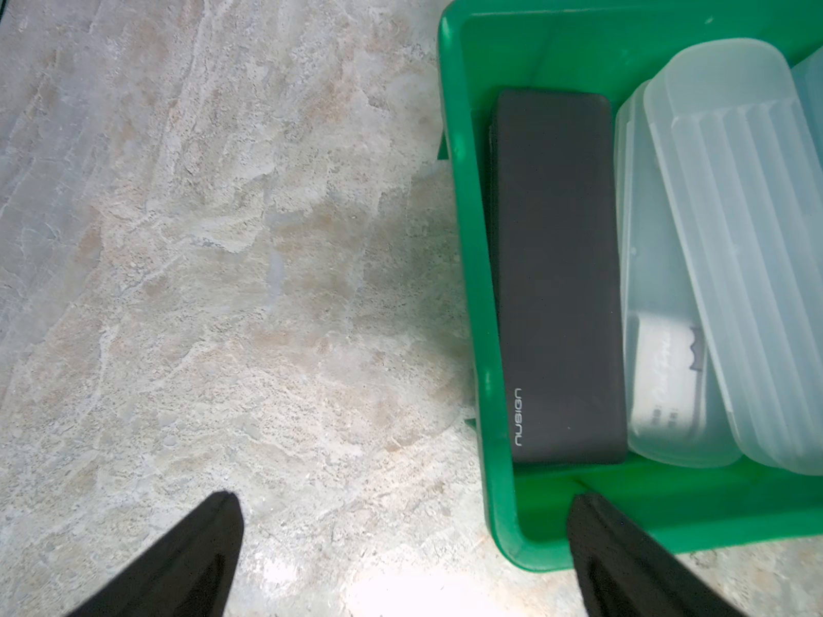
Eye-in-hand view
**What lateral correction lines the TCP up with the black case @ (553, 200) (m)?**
0.082 metres right.

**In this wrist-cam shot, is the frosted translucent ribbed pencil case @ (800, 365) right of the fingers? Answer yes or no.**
Yes.

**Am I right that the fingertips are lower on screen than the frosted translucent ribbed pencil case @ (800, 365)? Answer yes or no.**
Yes.

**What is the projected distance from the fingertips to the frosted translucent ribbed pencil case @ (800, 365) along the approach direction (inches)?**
About 3.5 inches.

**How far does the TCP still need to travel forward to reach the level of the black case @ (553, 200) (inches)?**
About 5.4 inches.

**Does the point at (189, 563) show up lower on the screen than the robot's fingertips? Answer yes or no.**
Yes.

